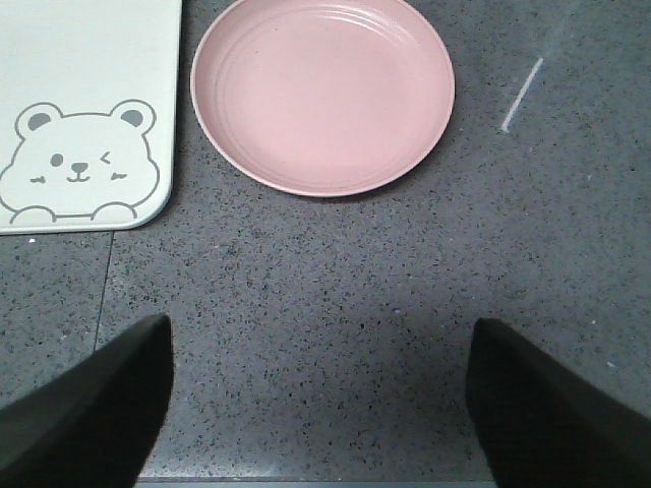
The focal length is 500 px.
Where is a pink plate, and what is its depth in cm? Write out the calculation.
Position in the image: (323, 97)
Edge pixels: (192, 98), (453, 98)
Size in pixels = 453 − 192 = 261 px
True size ≈ 19.4 cm
Distance = focal length × true size / size in pixels = 500 × 19.4 / 261 = 37.2 cm
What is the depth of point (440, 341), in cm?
34.0
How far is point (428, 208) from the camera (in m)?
0.376
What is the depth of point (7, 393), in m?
0.323
